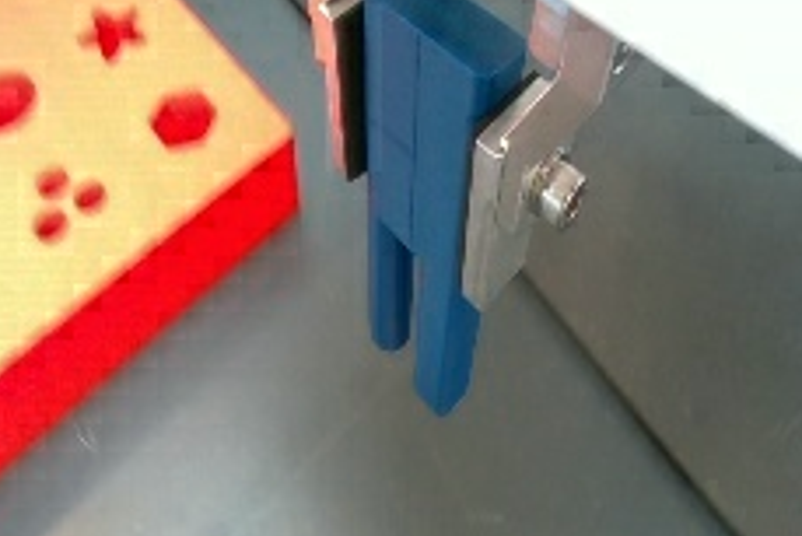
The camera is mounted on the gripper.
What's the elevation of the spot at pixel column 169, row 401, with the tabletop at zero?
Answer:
0.0 cm
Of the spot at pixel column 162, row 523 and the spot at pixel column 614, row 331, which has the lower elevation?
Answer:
the spot at pixel column 162, row 523
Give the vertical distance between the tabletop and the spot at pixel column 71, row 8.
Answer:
4.9 cm
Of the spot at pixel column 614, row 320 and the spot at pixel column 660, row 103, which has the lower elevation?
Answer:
the spot at pixel column 614, row 320
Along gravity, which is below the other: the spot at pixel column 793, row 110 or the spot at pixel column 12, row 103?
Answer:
the spot at pixel column 12, row 103
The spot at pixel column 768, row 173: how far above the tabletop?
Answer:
8.9 cm
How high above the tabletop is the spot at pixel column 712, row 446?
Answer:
2.0 cm
